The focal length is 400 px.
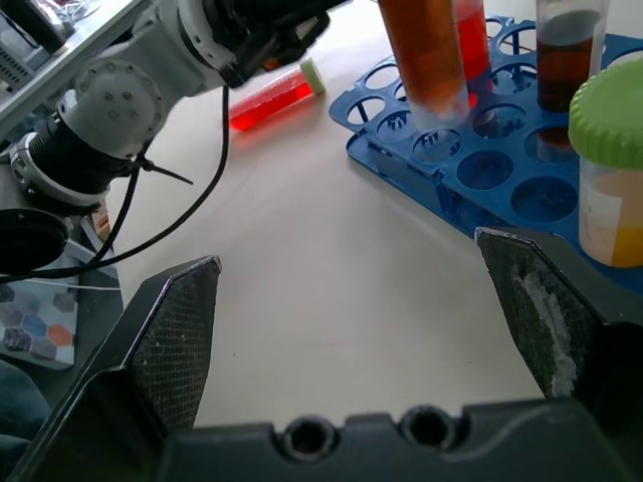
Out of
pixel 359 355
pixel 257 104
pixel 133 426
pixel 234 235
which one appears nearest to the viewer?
pixel 133 426

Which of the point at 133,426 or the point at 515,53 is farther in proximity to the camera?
the point at 515,53

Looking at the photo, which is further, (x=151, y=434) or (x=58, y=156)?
(x=58, y=156)

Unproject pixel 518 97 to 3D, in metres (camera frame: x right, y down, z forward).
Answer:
(0.117, -0.083, 0.228)

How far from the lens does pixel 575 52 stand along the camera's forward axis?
18.0cm

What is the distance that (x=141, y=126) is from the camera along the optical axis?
25.6cm

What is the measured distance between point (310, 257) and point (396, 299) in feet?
0.235

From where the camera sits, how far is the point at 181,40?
0.231 metres

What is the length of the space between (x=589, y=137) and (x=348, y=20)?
0.415m

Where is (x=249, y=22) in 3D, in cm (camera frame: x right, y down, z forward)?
(-3.3, -10.5, 19.0)

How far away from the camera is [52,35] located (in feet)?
3.628

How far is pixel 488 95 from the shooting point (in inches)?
9.40

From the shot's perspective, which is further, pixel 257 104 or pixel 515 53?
pixel 257 104

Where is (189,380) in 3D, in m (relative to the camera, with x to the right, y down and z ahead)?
(-0.025, 0.027, 0.076)

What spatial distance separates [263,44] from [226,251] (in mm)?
169

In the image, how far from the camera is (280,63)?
21.3cm

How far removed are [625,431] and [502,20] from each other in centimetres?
27.4

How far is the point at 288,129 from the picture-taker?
1.262 ft

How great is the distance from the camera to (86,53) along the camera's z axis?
1079 mm

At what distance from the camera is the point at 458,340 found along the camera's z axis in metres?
0.211

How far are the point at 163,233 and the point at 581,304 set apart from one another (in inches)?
13.08

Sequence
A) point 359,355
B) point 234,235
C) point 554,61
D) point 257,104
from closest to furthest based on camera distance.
point 554,61 < point 359,355 < point 234,235 < point 257,104

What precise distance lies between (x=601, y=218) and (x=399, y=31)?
0.380 feet
